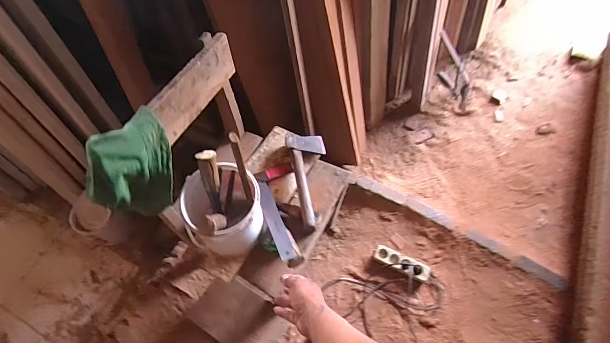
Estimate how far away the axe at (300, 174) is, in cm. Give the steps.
Opposite edges: (292, 133), (313, 230)
Real span ≈ 28.7 cm
Apparent span = √((313 - 292)² + (230 - 133)²) = 99 px
Focal length ≈ 350 px
Distance from the camera = focal length · real span / apparent span = 350 · 28.7 / 99 = 101.5 cm
